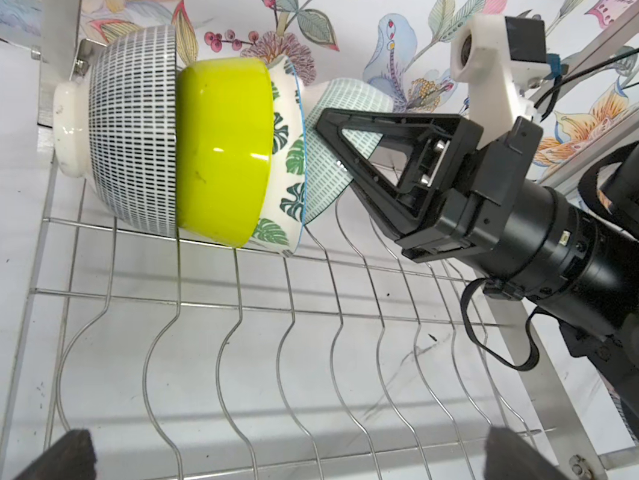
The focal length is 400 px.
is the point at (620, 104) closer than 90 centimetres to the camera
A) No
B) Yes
B

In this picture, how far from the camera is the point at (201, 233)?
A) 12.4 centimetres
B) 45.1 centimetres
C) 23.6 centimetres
C

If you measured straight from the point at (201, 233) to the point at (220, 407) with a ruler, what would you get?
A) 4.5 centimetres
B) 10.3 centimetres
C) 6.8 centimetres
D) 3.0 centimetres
B

